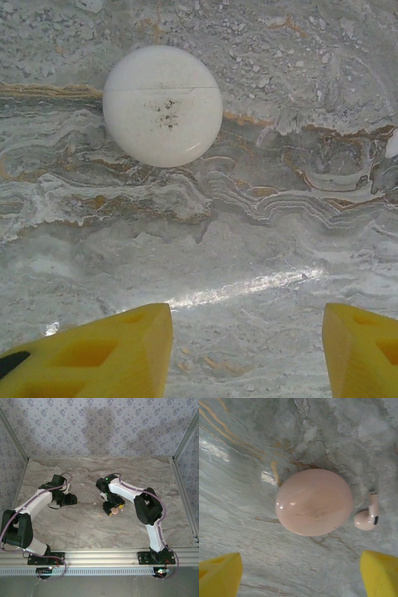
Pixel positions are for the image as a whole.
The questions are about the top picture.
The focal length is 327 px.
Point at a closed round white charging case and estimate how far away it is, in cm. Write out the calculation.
Position in the image: (162, 104)
Edge pixels: (162, 46), (162, 167)
Apparent span = 167 - 46 = 121 px
Real span: about 4.8 cm
Distance from the camera = focal length * real span / apparent span = 327 * 4.8 / 121 = 13.0 cm
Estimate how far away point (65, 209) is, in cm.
14.4
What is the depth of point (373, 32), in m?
0.179
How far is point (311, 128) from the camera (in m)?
0.177
